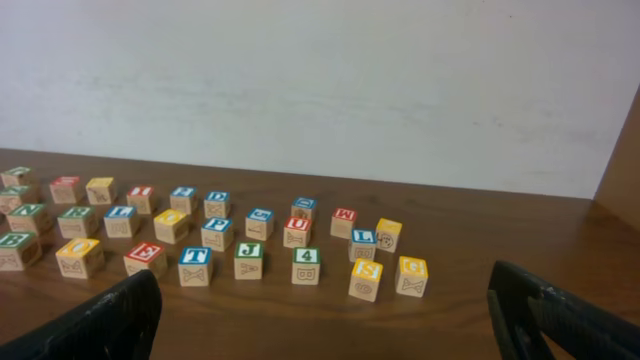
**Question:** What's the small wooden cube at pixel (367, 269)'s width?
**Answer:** 0.030 m or so.

